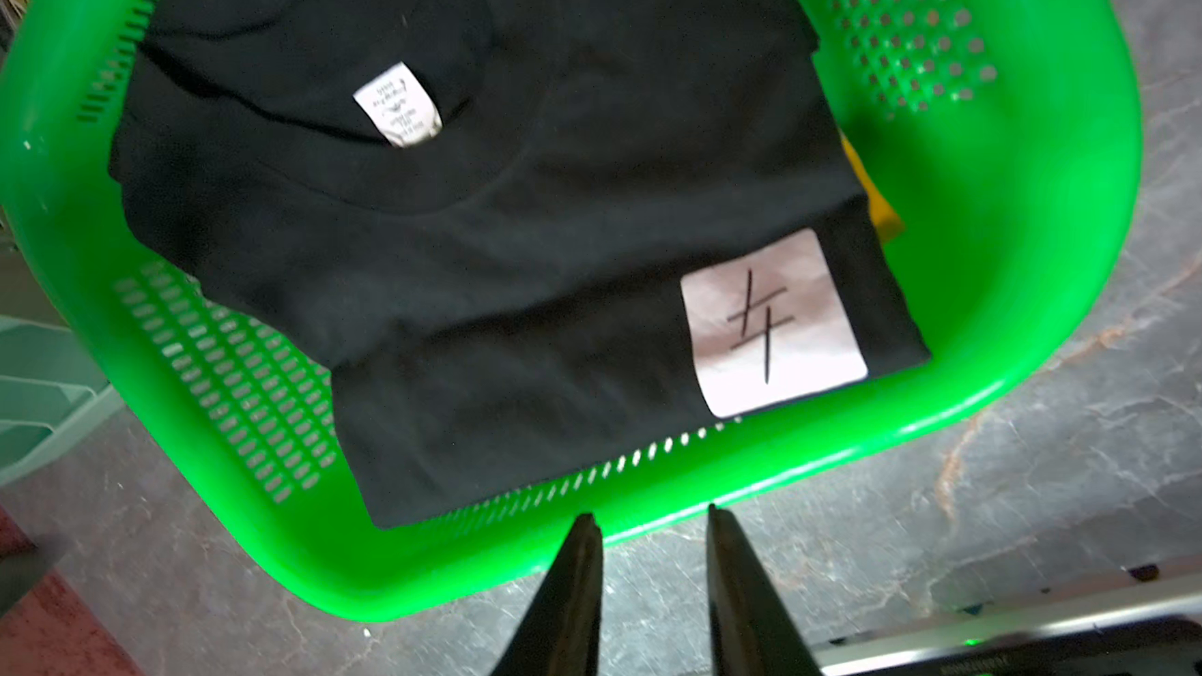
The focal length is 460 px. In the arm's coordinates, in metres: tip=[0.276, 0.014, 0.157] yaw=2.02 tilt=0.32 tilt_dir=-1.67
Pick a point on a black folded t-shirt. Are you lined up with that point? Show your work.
Black folded t-shirt: at (530, 233)
Where the gripper would land: (702, 389)
Gap right in the picture: about -0.079 m
Gap up in the picture: about 0.038 m
Picture right, in the arm's axes = (cos(yaw), sin(yaw)) = (cos(2.02), sin(2.02)) = (-0.434, 0.901)
Picture up, in the arm's axes = (-sin(yaw), cos(yaw)) = (-0.901, -0.434)
Move = gap right * picture right + gap up * picture up = -0.079 * (-0.434, 0.901) + 0.038 * (-0.901, -0.434) = (0.000, -0.088) m
New position = tip + move = (0.276, 0.014) + (0.000, -0.088) = (0.276, -0.074) m
Length of the move = sqrt(0.000^2 + (-0.088)^2) = 0.088 m
Lined up (within 0.02 m)? 0.088 >= 0.02, so no
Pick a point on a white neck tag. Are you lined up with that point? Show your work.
White neck tag: at (397, 104)
Where the gripper would land: (702, 389)
Gap right in the picture: about -0.139 m
Gap up in the picture: about 0.086 m
Picture right, in the arm's axes = (cos(yaw), sin(yaw)) = (cos(2.02), sin(2.02)) = (-0.434, 0.901)
Picture up, in the arm's axes = (-sin(yaw), cos(yaw)) = (-0.901, -0.434)
Move = gap right * picture right + gap up * picture up = -0.139 * (-0.434, 0.901) + 0.086 * (-0.901, -0.434) = (-0.017, -0.163) m
New position = tip + move = (0.276, 0.014) + (-0.017, -0.163) = (0.259, -0.149) m
Length of the move = sqrt((-0.017)^2 + (-0.163)^2) = 0.164 m
Lined up (within 0.02 m)? 0.164 >= 0.02, so no
